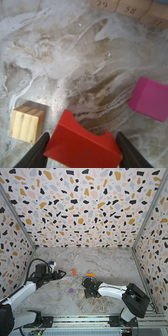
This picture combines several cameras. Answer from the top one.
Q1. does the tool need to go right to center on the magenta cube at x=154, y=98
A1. Yes

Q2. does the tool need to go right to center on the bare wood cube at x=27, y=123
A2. No

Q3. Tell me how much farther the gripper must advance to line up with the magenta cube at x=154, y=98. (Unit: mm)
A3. Around 6 millimeters

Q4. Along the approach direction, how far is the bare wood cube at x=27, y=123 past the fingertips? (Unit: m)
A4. Around 0.009 meters

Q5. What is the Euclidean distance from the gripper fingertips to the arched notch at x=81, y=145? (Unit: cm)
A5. Around 2.4 centimeters

